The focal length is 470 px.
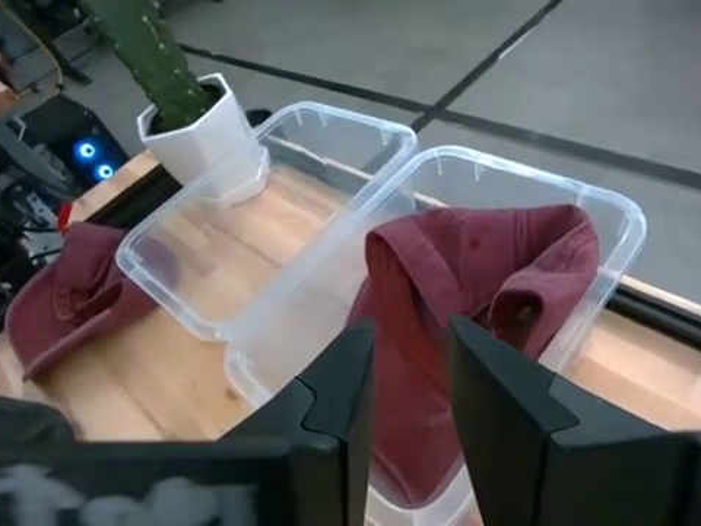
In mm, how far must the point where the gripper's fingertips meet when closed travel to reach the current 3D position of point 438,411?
285

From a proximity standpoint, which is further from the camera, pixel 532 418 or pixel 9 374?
pixel 9 374

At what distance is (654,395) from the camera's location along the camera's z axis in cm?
35.9

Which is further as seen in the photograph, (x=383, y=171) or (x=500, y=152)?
(x=500, y=152)

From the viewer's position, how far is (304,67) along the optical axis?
290.0 cm

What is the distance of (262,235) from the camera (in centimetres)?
62.9

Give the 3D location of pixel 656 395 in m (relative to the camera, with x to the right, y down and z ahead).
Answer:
(0.240, 0.104, 0.359)

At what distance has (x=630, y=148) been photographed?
1.65 meters

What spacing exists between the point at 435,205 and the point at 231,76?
3119 mm

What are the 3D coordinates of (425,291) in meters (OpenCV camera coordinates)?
(0.057, 0.022, 0.358)

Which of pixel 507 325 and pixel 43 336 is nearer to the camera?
pixel 507 325

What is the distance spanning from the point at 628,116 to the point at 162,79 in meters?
1.79

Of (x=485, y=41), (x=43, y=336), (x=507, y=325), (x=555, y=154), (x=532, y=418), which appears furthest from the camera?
(x=485, y=41)

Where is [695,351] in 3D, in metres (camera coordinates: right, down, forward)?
(0.281, 0.072, 0.369)

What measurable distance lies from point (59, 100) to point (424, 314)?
2.49 metres

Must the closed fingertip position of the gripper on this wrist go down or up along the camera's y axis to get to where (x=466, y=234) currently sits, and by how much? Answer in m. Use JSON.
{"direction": "up", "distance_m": 0.040}

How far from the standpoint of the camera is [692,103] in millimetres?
1701

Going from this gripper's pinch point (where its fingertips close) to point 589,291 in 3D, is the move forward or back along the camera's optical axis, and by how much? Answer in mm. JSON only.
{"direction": "forward", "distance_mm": 161}

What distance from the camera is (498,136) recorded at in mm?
1921

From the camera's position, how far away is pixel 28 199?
7.198 feet

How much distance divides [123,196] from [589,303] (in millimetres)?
730

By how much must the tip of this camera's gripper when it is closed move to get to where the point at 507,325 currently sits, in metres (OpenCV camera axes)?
(0.096, 0.026, 0.225)

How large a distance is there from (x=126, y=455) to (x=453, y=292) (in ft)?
1.14

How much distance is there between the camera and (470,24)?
8.596 feet

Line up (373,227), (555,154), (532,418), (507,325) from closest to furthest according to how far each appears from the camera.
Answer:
(532,418) → (507,325) → (373,227) → (555,154)

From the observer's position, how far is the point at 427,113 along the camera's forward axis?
2.19 metres

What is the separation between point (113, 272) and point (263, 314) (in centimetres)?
37.4
